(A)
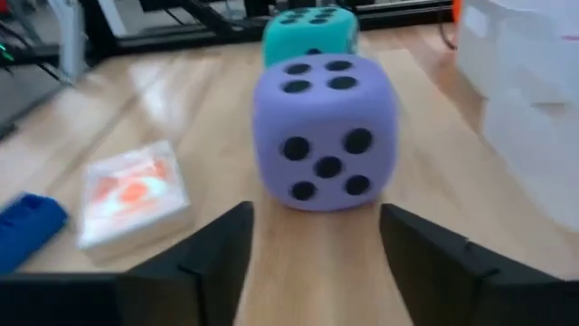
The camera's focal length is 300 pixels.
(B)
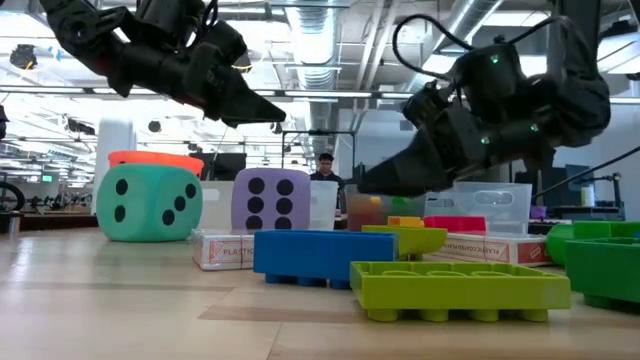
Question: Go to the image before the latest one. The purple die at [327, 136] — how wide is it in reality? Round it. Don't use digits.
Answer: eight centimetres

